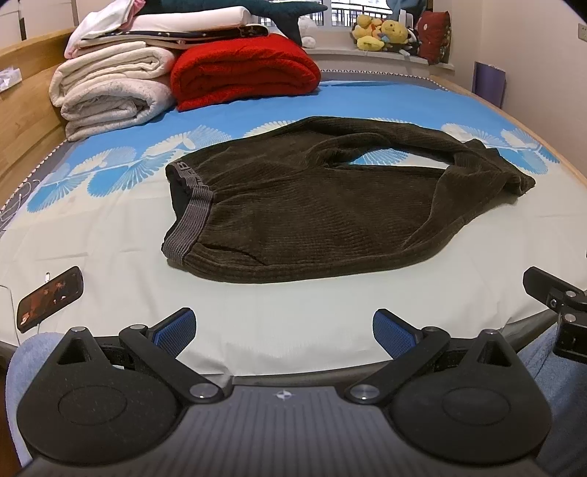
Q1. I'd like the distance from the camera to point (277, 233). (Unit: mm) Return JSON.
A1. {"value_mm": 410}

Q2. From where this photo was taken, how far away is point (95, 81)? (Unit: mm) Return JSON.
A2. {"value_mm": 768}

Q3. how far away is point (422, 158) from the camera in this shot
(Unit: mm) Return JSON.
A3. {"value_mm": 560}

Q4. How far away does point (103, 296) sit from the point where this was shot? (Unit: mm) Return JSON.
A4. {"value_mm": 351}

